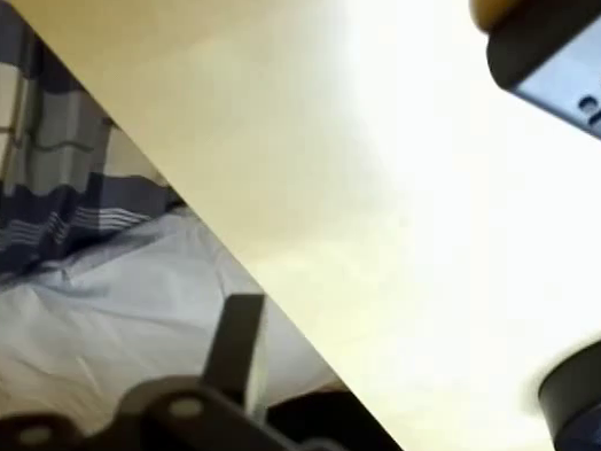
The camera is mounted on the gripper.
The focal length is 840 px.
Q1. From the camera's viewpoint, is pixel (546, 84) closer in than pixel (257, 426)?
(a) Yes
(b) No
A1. (b)

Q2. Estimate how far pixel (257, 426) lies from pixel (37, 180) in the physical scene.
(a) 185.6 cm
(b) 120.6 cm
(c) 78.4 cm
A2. (c)

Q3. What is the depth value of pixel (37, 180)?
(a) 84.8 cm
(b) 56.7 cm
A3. (a)

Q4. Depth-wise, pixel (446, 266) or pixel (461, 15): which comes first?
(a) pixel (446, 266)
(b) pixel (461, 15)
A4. (b)

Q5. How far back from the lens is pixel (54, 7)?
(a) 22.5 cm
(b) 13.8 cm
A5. (a)

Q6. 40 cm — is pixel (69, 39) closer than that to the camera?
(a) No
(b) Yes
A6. (b)

